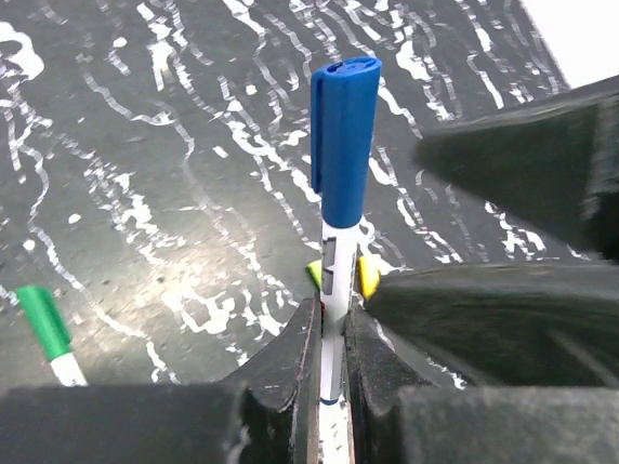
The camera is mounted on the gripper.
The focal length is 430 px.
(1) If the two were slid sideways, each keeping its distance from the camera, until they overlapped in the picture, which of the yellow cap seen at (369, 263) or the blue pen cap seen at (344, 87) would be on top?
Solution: the blue pen cap
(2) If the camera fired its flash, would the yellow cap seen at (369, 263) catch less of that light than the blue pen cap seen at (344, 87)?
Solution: yes
